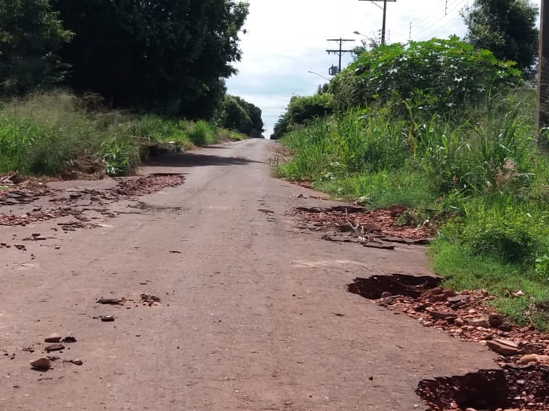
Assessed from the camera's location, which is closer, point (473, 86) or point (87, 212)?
point (87, 212)

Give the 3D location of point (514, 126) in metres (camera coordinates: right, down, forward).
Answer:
(3.49, -1.15, 10.71)

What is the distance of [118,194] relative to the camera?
12671 millimetres

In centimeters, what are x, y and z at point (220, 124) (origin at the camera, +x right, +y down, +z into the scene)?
(-501, -749, 6694)

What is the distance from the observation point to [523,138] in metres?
10.7

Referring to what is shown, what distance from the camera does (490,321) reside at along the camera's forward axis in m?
5.45

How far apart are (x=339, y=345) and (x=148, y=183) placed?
35.5 feet

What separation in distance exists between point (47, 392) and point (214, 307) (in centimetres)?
193

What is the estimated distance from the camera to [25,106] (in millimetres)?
16888

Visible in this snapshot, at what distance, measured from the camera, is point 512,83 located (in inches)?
632

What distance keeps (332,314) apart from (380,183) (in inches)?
324

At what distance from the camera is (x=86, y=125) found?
16899mm

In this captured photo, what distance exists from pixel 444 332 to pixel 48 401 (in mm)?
2946

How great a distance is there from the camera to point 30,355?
164 inches

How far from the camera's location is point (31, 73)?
19.9 meters

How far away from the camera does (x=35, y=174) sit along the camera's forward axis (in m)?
14.5

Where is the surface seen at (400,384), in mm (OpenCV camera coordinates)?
(696, 996, 4048)

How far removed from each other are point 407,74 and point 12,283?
40.4 feet

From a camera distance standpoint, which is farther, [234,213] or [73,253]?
[234,213]

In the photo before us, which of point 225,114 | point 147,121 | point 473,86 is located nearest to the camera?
point 473,86

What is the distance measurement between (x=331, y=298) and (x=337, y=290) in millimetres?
317

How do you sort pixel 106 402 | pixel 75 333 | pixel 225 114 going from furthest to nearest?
pixel 225 114 → pixel 75 333 → pixel 106 402
